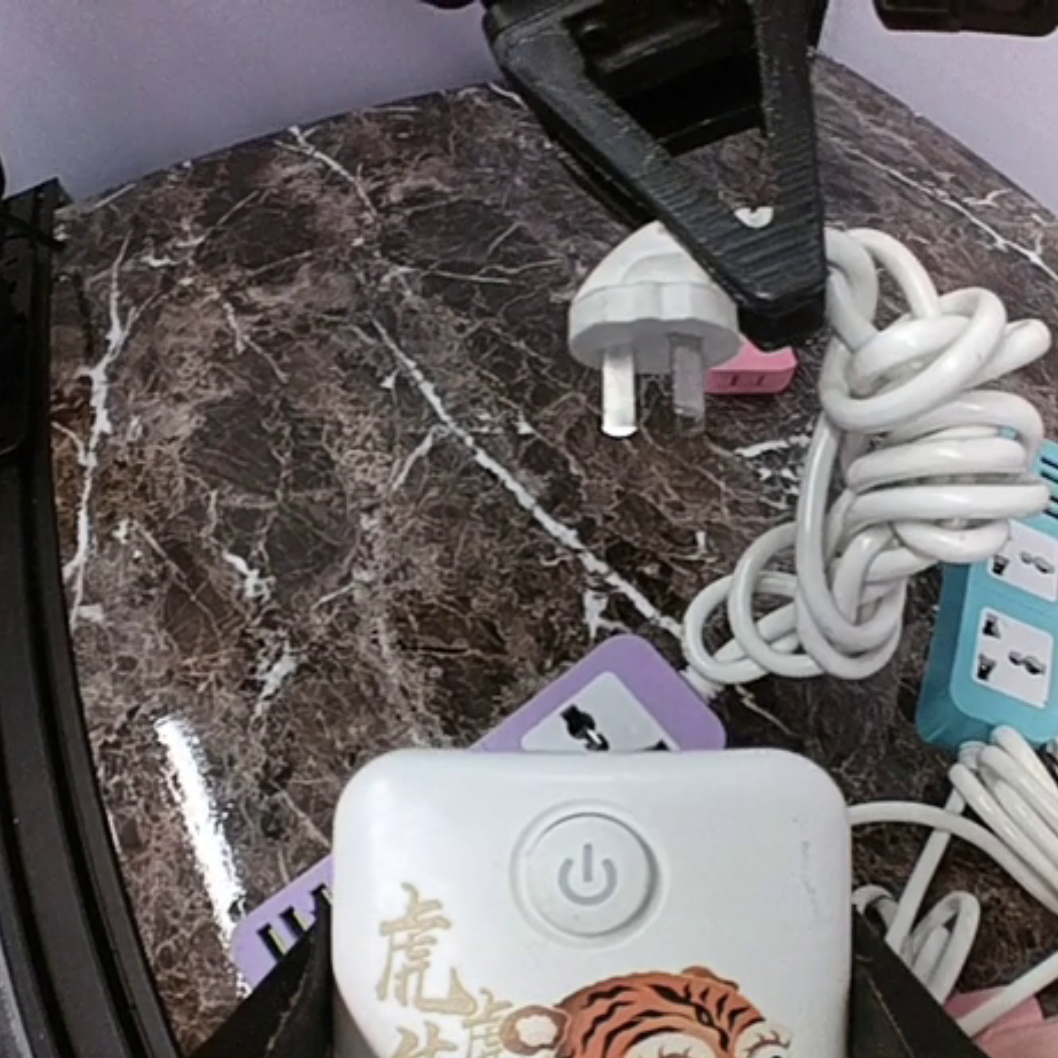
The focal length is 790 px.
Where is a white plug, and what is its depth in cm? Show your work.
Pixel: (650, 315)
Opposite edges: (605, 383), (713, 283)
Span in pixels = √((713 - 605)² + (383 - 283)²) = 147 px
Real span ≈ 2.9 cm
Distance = focal length · real span / span in pixels = 790 · 2.9 / 147 = 15.6 cm
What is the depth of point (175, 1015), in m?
0.204
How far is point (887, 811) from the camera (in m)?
0.238
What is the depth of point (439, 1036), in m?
0.067
